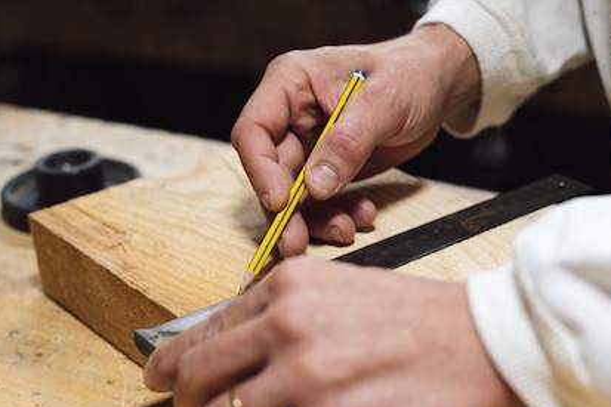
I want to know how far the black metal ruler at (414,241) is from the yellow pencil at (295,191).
0.069 metres
